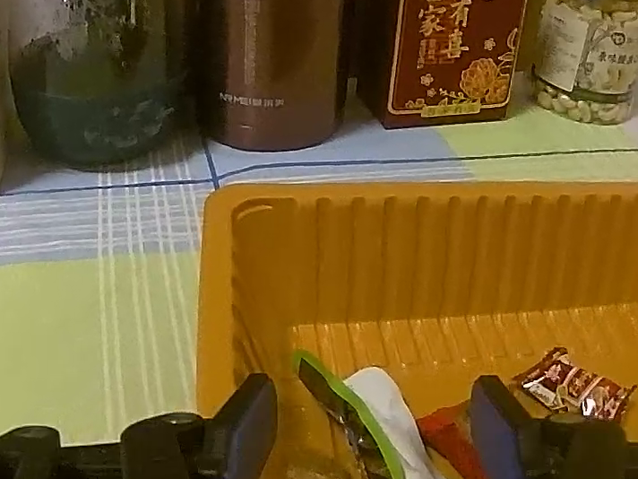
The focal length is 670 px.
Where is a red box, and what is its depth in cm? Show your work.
Position in the image: (458, 18)
Endpoints: (367, 6), (519, 31)
Size in pixels = √((519 − 367)² + (31 − 6)²) = 154 px
Actual size ≈ 11.4 cm
Depth = focal length × actual size ÷ size in pixels = 670 × 11.4 ÷ 154 = 49.6 cm
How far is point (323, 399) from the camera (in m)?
0.256
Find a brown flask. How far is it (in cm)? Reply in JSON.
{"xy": [274, 9], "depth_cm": 40.2}
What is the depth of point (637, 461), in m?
0.091
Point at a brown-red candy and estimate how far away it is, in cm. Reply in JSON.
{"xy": [574, 383], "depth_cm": 28.4}
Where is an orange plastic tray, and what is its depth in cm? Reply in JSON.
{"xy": [467, 202], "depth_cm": 31.2}
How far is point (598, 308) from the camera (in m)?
0.350
